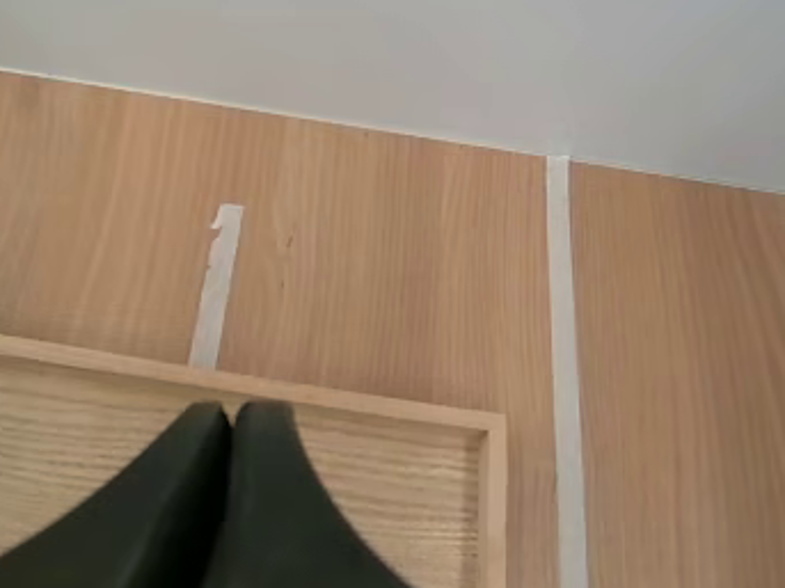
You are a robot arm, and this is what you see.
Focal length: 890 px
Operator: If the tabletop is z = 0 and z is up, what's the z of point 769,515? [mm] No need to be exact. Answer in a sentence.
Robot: Its height is 0 millimeters.
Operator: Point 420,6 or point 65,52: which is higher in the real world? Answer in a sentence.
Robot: Point 420,6 is higher.
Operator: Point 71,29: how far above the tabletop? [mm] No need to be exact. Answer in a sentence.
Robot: Its height is 39 millimeters.
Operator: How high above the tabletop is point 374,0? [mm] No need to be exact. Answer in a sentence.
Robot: Its height is 92 millimeters.
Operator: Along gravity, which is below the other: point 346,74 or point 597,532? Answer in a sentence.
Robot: Point 597,532 is lower.
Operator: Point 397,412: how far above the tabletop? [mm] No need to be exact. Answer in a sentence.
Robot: It's 24 millimeters up.
